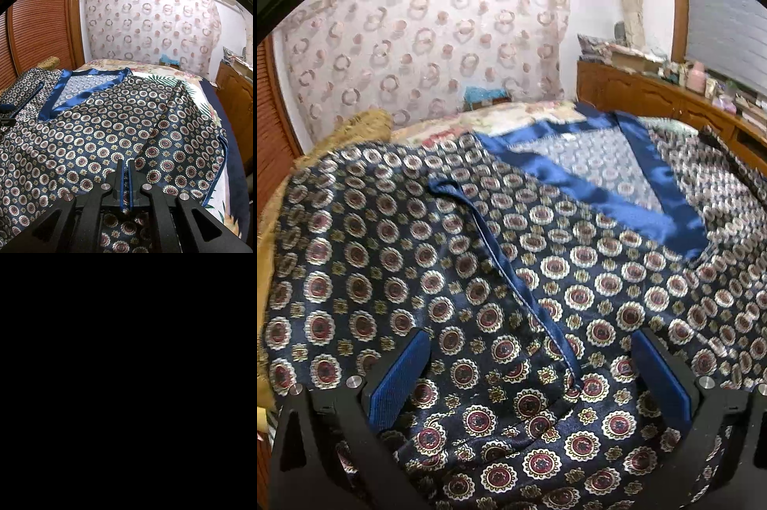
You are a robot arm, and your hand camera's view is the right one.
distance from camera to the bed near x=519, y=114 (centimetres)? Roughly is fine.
110 cm
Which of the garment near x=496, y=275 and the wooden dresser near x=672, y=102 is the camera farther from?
the wooden dresser
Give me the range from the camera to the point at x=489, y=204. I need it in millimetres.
182 mm
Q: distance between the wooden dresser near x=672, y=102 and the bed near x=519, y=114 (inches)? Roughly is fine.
38 in
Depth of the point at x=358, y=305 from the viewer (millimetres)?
105 mm
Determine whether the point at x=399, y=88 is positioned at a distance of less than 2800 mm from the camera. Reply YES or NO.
YES
